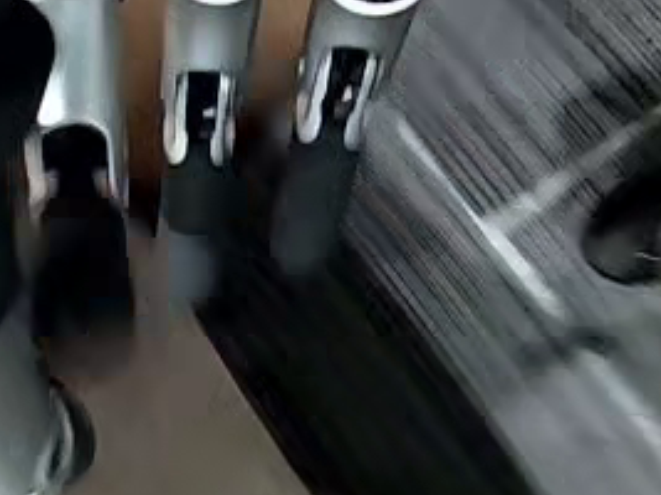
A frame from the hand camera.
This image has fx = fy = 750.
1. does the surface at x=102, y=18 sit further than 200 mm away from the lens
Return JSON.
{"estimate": false}
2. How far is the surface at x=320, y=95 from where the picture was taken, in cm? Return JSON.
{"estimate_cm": 13.8}
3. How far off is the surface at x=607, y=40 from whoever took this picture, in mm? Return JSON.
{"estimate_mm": 691}
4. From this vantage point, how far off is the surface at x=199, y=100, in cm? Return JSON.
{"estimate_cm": 15.2}
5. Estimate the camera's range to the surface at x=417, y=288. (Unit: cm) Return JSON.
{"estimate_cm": 69.6}
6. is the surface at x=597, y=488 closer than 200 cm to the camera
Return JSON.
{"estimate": true}
